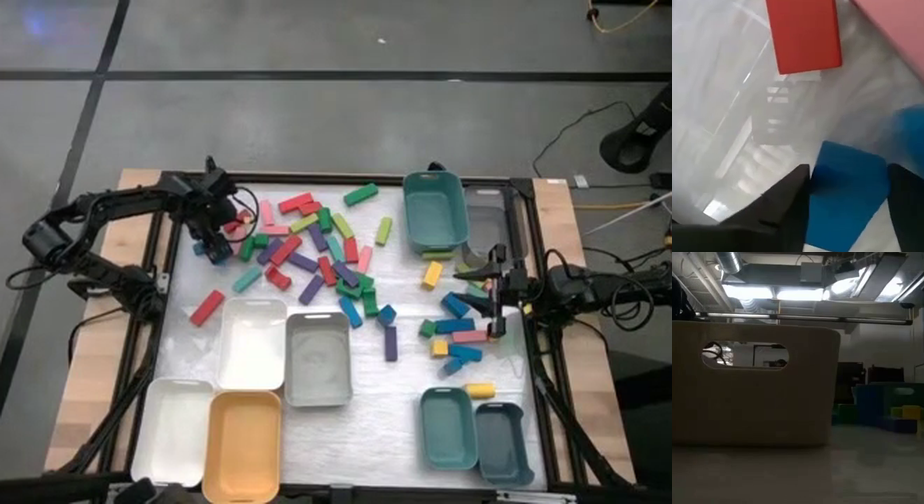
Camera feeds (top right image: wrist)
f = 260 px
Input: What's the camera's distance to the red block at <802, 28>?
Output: 3.6 inches.
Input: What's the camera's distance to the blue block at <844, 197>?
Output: 3.8 inches.
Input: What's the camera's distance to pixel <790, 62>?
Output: 3.7 inches.
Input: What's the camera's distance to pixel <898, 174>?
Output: 3.6 inches.
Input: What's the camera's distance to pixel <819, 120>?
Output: 4.5 inches.
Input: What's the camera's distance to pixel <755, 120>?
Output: 4.8 inches.
